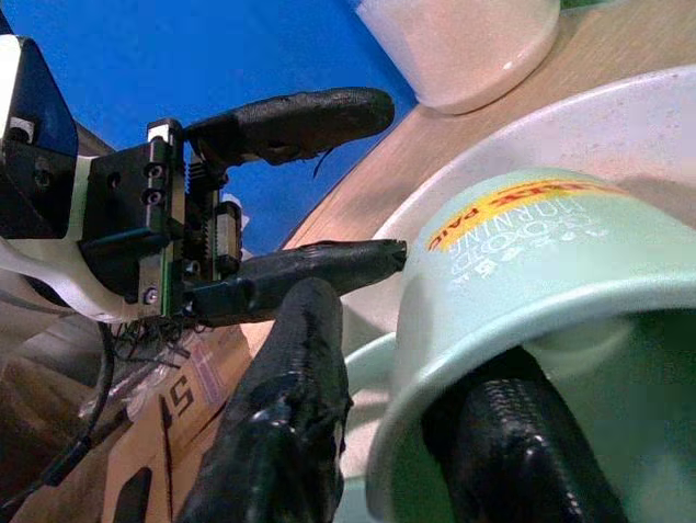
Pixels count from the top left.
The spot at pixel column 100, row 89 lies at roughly 327 mm from the camera.
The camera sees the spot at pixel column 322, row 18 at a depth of 342 mm.
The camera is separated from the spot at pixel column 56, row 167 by 140 mm.
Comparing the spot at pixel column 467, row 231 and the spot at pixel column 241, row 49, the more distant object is the spot at pixel column 241, row 49.
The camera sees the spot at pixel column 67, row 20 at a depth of 305 mm.
